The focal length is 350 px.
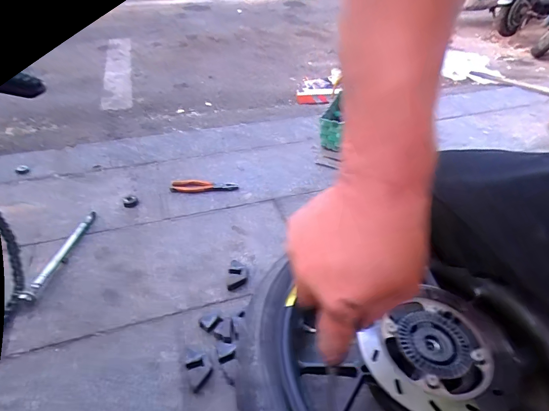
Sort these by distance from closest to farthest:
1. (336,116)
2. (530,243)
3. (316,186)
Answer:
(530,243) → (316,186) → (336,116)

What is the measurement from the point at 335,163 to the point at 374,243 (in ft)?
3.17

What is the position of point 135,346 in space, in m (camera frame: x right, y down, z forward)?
(-0.258, 0.262, 0.648)

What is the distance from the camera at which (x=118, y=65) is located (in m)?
2.38

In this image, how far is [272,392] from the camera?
0.46 meters

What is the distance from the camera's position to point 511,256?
17.20 inches

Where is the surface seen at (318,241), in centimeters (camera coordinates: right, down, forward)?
(3.2, 2.6, 24.9)

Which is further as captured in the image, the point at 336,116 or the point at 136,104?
the point at 136,104

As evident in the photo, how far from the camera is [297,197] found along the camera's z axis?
1.03 meters

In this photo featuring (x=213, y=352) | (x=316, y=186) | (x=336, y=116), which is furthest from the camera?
(x=336, y=116)

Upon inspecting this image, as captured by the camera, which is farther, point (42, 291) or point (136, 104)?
point (136, 104)

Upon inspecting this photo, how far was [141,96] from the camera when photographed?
1.96m

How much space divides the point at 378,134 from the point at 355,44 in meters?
0.07

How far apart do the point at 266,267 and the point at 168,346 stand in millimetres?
259

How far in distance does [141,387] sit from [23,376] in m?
0.21

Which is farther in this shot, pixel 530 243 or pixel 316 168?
pixel 316 168

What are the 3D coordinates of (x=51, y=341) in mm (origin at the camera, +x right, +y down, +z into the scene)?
(-415, 254, 649)

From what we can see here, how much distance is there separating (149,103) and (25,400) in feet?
5.30

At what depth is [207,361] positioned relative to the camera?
0.60m

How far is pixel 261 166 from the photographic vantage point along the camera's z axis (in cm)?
115.1

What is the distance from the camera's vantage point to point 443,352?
0.51 meters

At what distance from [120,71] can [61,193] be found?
1582mm

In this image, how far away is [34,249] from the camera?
842mm
